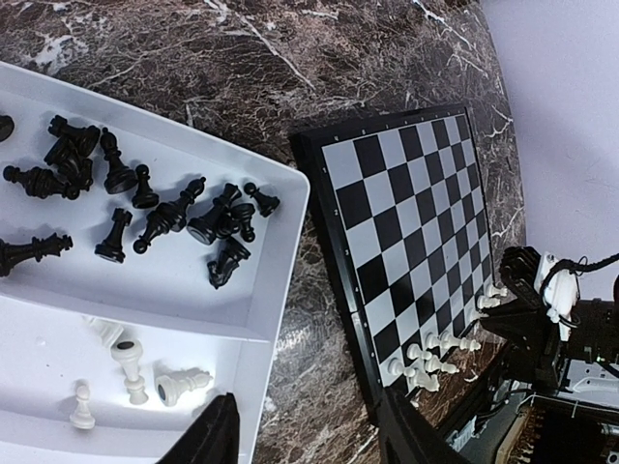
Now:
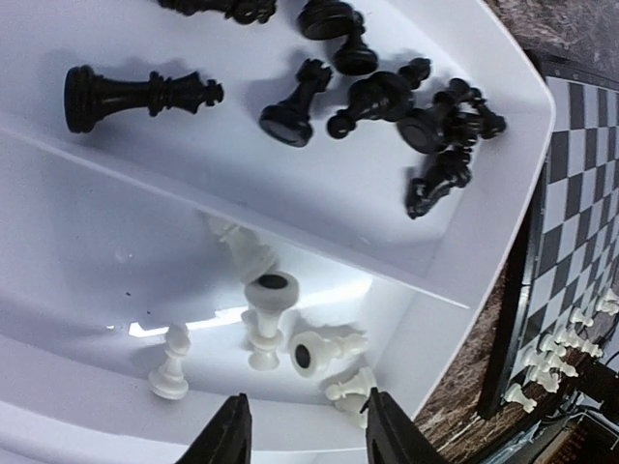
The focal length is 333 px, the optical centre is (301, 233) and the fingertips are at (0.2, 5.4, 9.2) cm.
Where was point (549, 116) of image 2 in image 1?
[306, 188]
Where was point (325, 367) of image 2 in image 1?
[175, 398]
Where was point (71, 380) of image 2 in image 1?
[22, 425]
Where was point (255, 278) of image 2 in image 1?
[115, 345]
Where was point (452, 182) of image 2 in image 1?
[234, 258]
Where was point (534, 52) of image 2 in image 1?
[307, 132]
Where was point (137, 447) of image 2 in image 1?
out of view
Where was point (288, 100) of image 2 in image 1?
[107, 238]
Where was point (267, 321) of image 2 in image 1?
[129, 371]
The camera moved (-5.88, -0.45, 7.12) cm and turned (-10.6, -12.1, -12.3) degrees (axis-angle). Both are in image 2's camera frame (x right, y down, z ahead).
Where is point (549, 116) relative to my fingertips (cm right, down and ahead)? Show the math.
Same point in image 1: (306, 188)
Lens distortion: too large to triangulate
Depth by eye ≈ 11.4 cm
Right of the camera ≈ 11.2 cm
Down from the camera ≈ -5.3 cm
From the fingertips = (right, down, depth) - fingertips = (11.2, -5.3, 11.4) - (0.2, 5.4, 9.2) = (11.0, -10.7, 2.2) cm
Between the fingers? no
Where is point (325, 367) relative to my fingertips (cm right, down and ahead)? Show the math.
Same point in image 1: (175, 398)
Lens distortion: too large to triangulate
Depth by eye ≈ 12.3 cm
Right of the camera ≈ 0.9 cm
Down from the camera ≈ 5.3 cm
From the fingertips = (right, down, depth) - fingertips = (0.9, 5.3, 12.3) - (0.2, 5.4, 9.2) = (0.7, -0.1, 3.1) cm
Between the fingers? no
